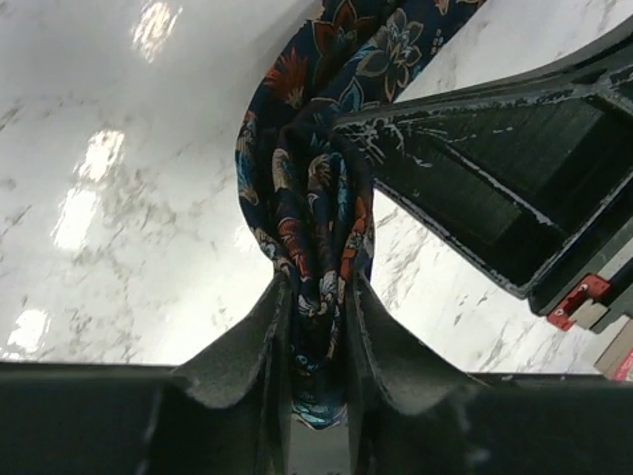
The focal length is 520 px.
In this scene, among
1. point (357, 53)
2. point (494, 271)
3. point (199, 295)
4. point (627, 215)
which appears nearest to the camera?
point (627, 215)

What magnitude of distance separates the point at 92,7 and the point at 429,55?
0.401 feet

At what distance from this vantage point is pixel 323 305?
12.5cm

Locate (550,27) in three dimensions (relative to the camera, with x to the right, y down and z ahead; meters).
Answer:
(0.116, -0.105, 0.252)

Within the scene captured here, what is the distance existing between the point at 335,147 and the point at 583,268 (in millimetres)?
79

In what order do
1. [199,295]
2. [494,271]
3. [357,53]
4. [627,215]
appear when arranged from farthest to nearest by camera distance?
[199,295], [357,53], [494,271], [627,215]

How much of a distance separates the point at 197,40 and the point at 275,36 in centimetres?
2.9

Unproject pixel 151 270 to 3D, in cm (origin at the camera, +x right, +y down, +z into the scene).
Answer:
(-6.5, 1.3, 20.8)

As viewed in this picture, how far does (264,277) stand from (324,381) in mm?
125

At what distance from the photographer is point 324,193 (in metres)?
0.14

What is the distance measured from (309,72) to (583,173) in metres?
0.10

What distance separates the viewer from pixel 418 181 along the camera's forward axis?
0.551 ft

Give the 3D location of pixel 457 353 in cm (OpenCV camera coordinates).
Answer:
(10.5, 8.6, 38.8)

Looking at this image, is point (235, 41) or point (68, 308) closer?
point (235, 41)

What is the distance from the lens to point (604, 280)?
14.5 cm

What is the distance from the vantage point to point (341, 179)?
148 millimetres

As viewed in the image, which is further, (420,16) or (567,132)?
(420,16)

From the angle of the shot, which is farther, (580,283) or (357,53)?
(357,53)

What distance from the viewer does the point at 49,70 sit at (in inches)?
5.95

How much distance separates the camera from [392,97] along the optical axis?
0.20 m

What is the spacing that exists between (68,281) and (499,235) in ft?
0.50

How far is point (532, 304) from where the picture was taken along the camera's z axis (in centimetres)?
15.6

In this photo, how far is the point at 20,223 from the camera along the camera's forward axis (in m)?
0.17
